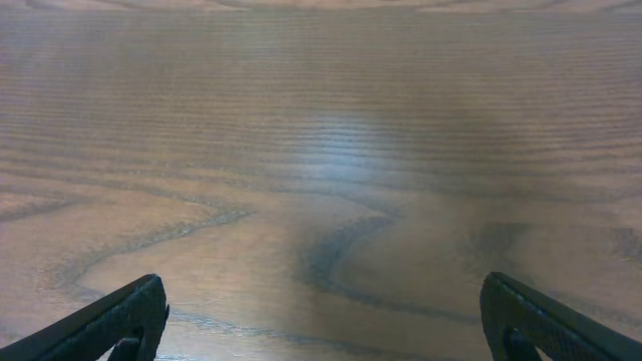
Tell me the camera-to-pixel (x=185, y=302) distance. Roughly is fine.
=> 18 cm
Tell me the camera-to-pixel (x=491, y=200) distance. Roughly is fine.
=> 19 cm
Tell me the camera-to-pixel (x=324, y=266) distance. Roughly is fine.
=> 18 cm
